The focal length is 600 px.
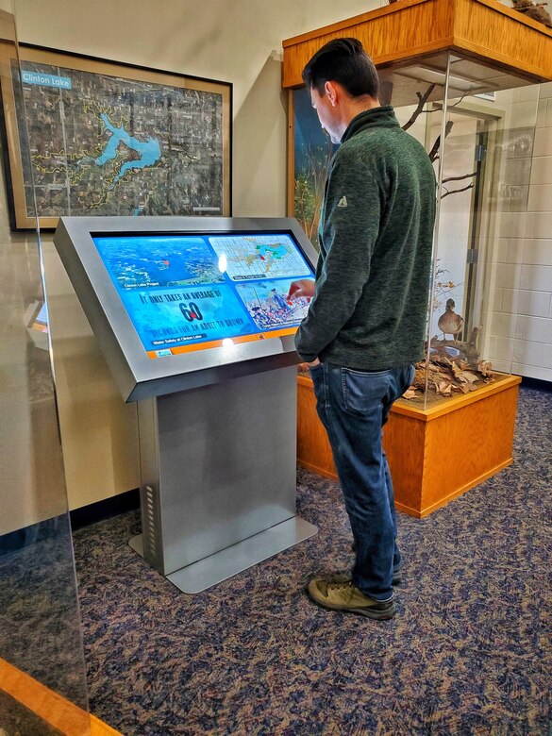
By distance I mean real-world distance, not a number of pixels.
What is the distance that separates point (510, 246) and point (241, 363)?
1937 millimetres

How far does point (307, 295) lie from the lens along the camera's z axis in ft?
7.58

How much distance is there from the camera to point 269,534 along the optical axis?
242 cm

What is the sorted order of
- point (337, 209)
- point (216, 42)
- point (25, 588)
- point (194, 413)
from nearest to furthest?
1. point (25, 588)
2. point (337, 209)
3. point (194, 413)
4. point (216, 42)

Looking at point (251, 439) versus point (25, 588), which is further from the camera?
point (251, 439)

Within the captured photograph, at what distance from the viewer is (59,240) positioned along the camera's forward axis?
72.4 inches

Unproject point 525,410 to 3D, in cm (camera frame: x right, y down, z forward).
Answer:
(168, 29, 404)

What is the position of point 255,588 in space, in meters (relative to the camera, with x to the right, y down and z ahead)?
(-0.07, 0.77, 2.09)

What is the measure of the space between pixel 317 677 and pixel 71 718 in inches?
27.0

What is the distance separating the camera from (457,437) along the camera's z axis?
2.70 meters

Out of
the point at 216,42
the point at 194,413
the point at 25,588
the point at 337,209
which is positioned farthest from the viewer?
the point at 216,42

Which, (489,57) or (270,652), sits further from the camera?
(489,57)

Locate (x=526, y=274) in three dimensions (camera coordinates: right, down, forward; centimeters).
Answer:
(184, -69, 439)

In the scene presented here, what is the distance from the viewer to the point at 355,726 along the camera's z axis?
1532 mm

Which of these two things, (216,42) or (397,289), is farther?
(216,42)

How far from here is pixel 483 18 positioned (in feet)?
7.51

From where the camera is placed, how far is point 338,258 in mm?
1608

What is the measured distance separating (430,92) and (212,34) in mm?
987

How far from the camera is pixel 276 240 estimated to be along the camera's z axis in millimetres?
2404

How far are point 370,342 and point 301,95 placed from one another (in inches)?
72.0

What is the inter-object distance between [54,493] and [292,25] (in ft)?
8.65

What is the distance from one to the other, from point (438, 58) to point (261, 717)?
7.77 feet

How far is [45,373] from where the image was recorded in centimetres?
123
